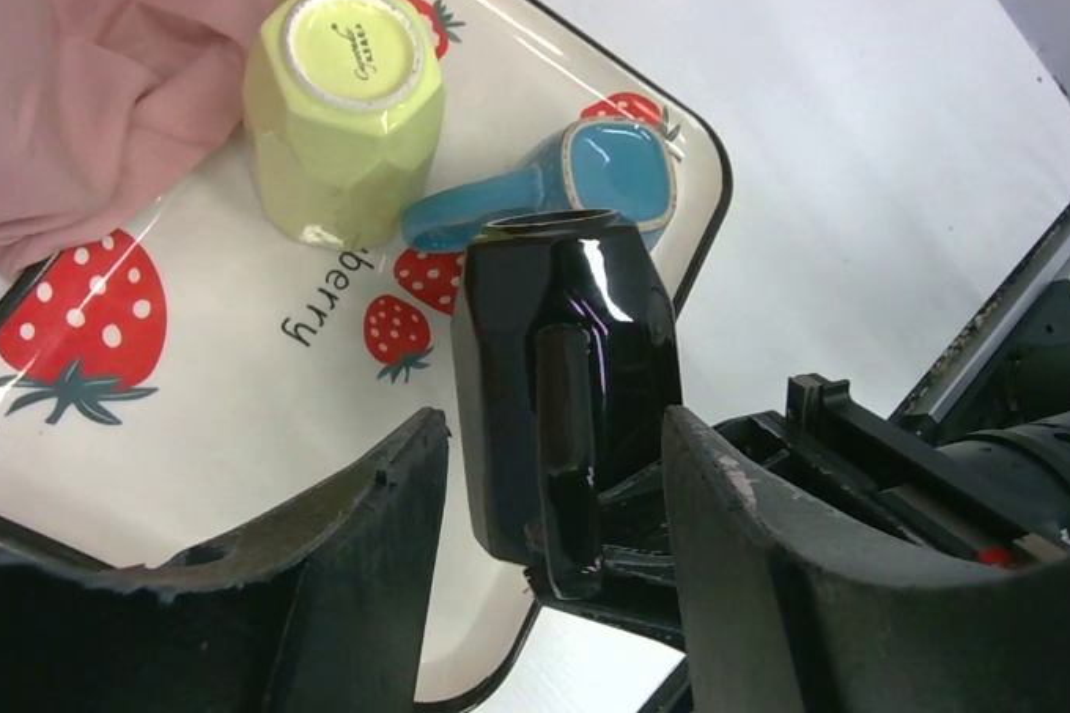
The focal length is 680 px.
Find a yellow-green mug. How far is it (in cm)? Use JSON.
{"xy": [343, 87], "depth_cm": 23.6}
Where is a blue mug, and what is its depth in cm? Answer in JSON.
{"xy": [598, 169], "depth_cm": 27.3}
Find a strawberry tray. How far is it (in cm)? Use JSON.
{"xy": [177, 375], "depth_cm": 30.1}
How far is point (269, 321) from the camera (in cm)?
31.8
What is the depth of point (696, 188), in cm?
40.7
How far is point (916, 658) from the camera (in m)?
0.050
